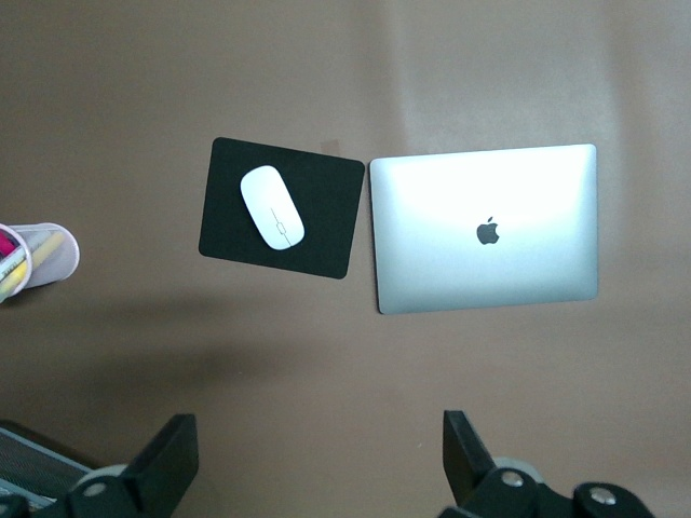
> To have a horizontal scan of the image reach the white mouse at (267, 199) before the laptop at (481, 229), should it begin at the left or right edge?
Left.
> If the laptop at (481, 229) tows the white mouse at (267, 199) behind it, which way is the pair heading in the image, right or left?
Right.
